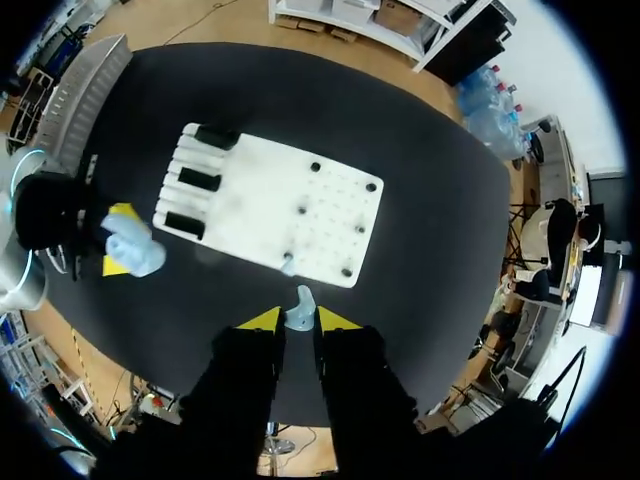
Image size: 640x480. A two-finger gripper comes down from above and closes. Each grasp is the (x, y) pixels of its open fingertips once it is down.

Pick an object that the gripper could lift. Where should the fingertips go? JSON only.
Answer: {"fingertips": [[199, 197], [209, 166]]}

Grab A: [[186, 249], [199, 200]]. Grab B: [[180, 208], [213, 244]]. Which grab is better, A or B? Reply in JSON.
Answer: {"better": "A", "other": "slips"}

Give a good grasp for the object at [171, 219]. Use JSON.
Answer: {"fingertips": [[186, 240], [194, 209]]}

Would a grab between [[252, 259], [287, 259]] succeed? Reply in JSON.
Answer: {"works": false, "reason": "finger_hits_object"}

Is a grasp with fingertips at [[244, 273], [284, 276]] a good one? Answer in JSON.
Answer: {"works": false, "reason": "finger_hits_object"}

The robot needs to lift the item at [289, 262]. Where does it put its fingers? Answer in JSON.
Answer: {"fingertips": [[265, 264], [308, 264]]}

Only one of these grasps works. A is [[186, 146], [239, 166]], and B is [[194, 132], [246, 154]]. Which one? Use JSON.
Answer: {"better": "B", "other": "slips"}

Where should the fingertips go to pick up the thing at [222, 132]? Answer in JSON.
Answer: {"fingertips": [[213, 156], [228, 124]]}

